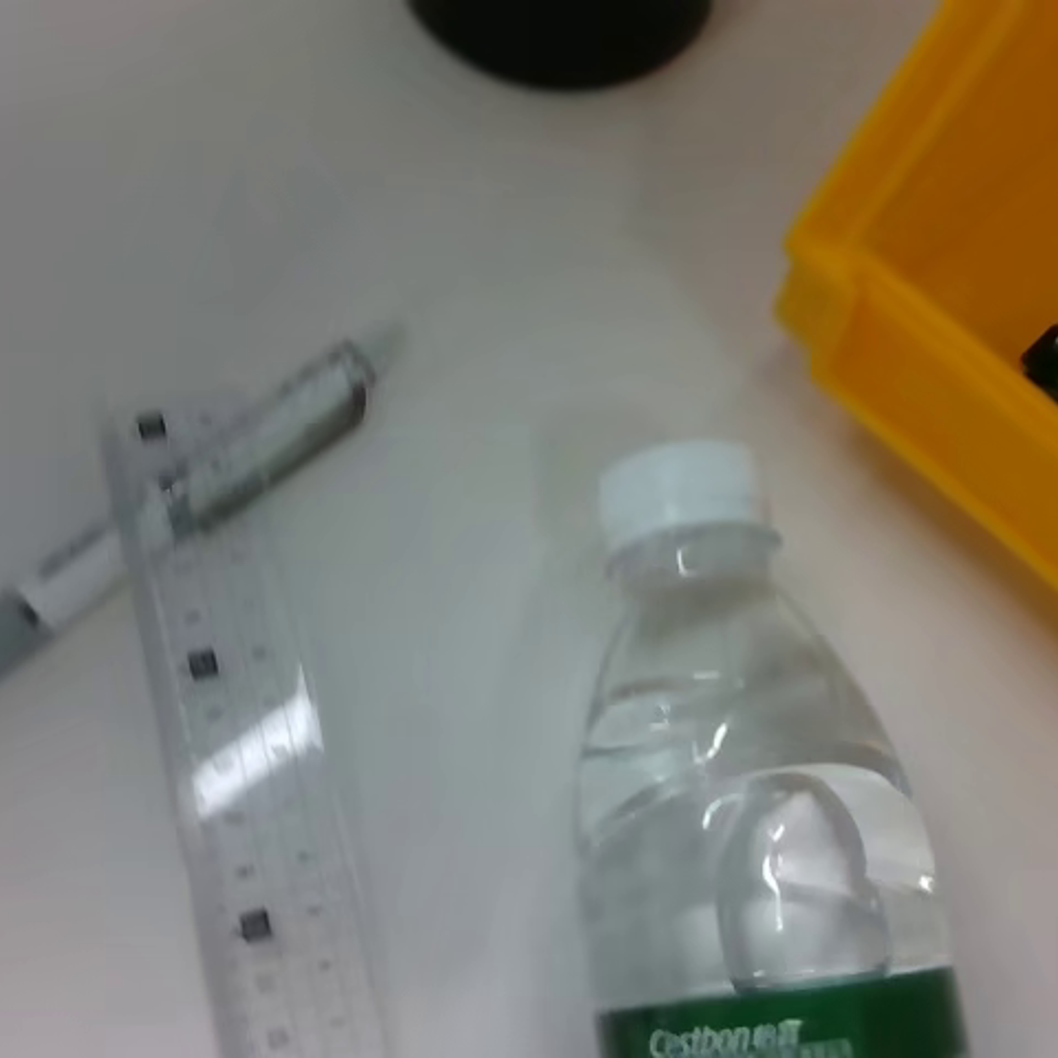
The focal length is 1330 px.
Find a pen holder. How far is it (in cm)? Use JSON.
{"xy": [565, 45], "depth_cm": 30.4}
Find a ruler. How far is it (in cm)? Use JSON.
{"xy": [281, 920], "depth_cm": 24.9}
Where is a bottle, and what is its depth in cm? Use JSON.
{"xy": [761, 904], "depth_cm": 19.4}
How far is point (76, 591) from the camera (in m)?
0.260
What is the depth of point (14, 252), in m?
0.293
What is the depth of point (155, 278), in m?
0.293
